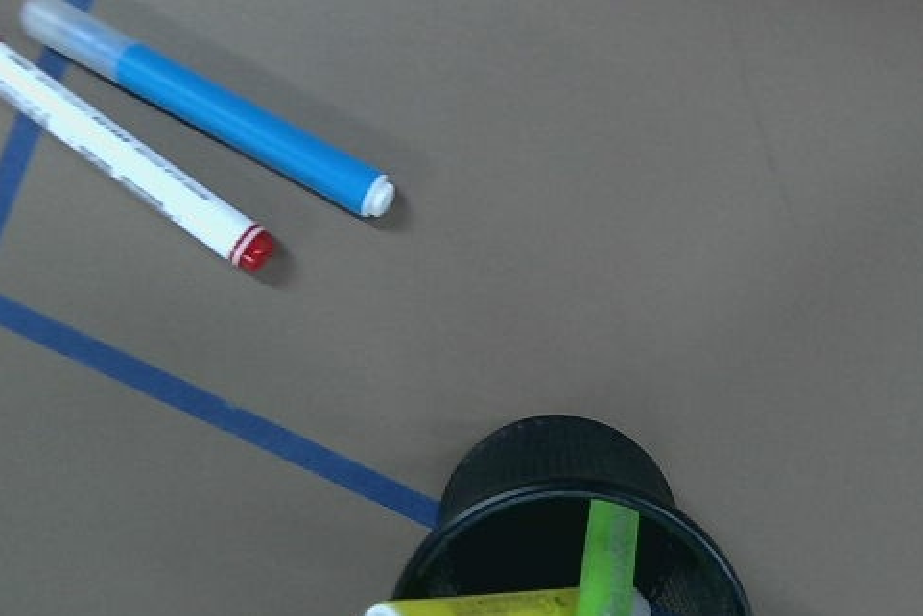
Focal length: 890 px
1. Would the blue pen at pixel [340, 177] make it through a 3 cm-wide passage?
yes
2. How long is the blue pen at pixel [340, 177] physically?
13.5 cm
